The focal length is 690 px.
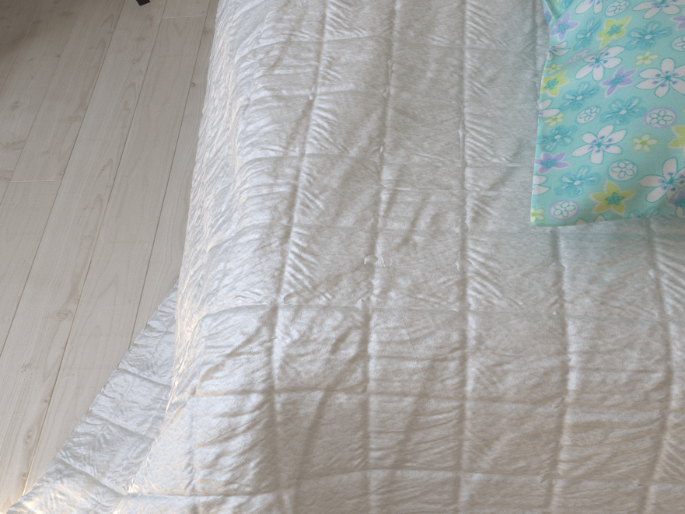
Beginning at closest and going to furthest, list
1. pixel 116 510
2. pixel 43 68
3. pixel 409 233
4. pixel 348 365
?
pixel 348 365
pixel 409 233
pixel 116 510
pixel 43 68

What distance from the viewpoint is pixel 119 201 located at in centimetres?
134

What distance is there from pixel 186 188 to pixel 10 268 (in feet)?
1.16

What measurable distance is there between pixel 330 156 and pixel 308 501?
317 millimetres

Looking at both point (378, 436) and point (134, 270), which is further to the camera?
point (134, 270)

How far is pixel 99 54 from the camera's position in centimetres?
157

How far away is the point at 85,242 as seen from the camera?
1291mm

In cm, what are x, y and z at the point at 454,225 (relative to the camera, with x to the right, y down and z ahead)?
(10, -3, 64)

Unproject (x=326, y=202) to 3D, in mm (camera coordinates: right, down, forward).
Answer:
(-15, -52, 656)

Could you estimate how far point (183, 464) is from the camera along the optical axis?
62cm

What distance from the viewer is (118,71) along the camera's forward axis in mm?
1538

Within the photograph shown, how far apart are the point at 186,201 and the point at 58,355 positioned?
357 mm

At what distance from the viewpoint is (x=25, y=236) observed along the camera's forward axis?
131 centimetres

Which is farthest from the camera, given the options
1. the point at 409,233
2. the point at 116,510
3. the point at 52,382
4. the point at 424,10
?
the point at 52,382

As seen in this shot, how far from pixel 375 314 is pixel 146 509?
0.28 m

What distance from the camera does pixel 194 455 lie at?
2.02 feet

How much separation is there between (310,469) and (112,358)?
65 centimetres

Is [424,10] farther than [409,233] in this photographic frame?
Yes

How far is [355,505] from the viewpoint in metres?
0.63

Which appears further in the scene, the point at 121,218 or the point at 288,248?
the point at 121,218

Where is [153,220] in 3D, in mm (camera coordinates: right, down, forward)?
(-360, -70, 1303)

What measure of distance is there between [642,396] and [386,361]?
0.21 meters

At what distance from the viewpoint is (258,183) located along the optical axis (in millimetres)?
680
